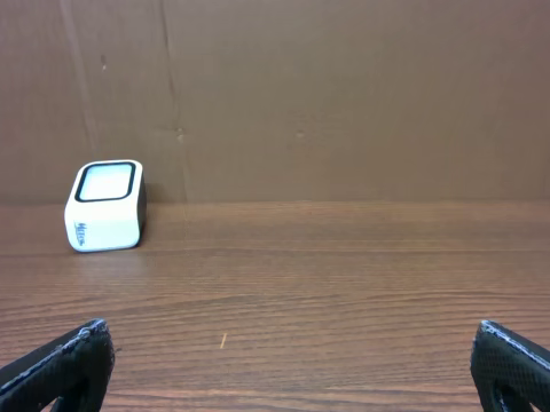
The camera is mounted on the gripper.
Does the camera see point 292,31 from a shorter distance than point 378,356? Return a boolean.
False
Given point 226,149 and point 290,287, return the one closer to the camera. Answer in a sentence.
Point 290,287 is closest.
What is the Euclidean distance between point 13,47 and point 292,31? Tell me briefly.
Approximately 0.416 metres.
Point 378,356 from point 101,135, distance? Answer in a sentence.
It's about 0.534 metres.
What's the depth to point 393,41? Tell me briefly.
Estimated at 0.545 metres.
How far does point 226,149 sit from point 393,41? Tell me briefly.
Approximately 0.308 metres.
